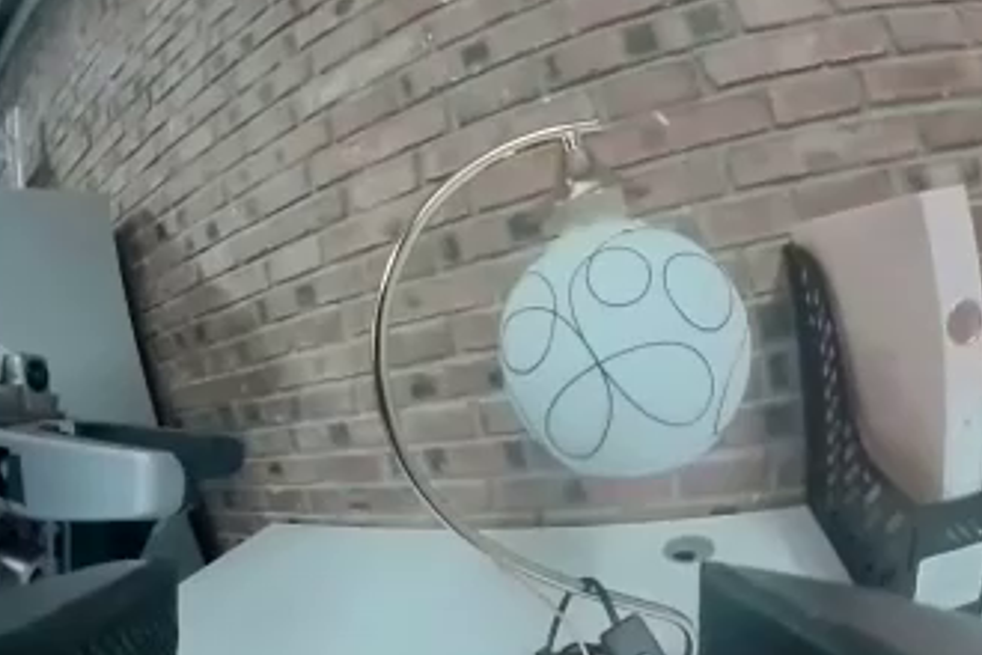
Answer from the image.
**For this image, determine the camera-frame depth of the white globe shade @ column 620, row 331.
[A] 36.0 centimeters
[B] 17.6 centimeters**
B

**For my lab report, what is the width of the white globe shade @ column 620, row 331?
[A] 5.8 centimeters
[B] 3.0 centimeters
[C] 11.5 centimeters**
C

